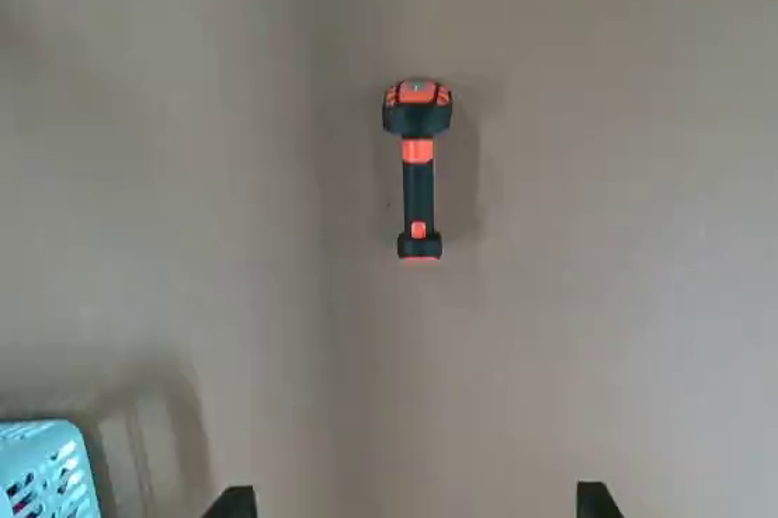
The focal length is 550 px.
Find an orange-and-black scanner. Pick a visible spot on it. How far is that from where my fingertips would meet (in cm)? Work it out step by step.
Where the fingertips would meet: pixel (421, 486), depth ≈ 15.6 cm
Orange-and-black scanner: pixel (416, 111), depth ≈ 52.5 cm
Forward = object depth - fingertip depth = 52.5 - 15.6 = 36.9 cm
Right of the fingertips ≈ -2.5 cm
Down from the fingertips ≈ -23.3 cm
Total distance = √(forward² + right² + down²) = √(36.9² + (-2.5)² + (-23.3)²) = 43.7 cm
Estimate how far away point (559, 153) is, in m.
0.617
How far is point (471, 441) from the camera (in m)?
0.679
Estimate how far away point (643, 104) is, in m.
0.607
